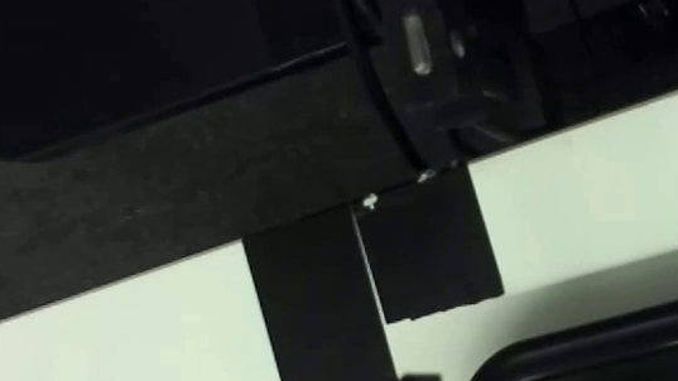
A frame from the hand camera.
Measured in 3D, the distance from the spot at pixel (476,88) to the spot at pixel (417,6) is 3.1 cm.
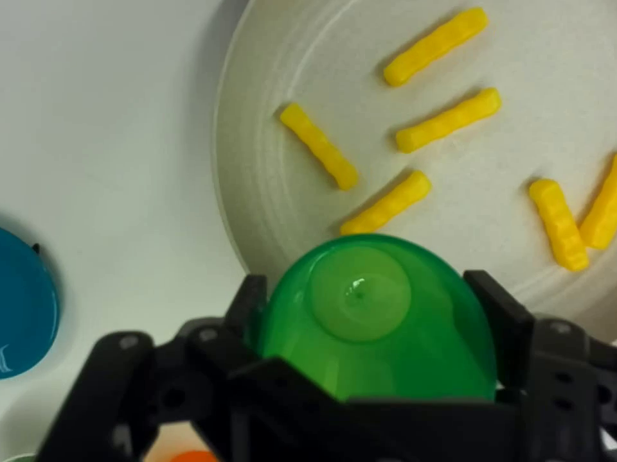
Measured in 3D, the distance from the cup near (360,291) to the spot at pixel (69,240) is 19.1 cm.
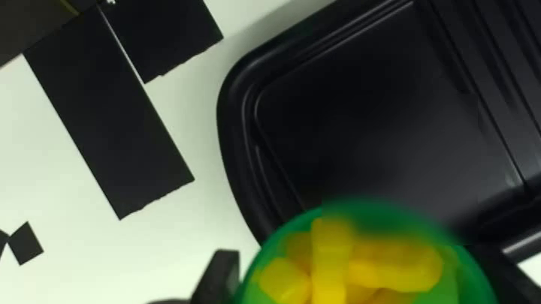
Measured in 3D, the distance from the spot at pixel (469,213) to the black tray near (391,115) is 6.5 cm.
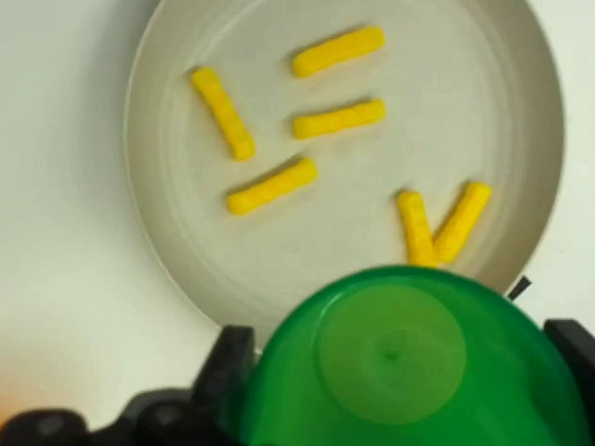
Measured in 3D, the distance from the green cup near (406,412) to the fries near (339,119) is 27.0 cm.
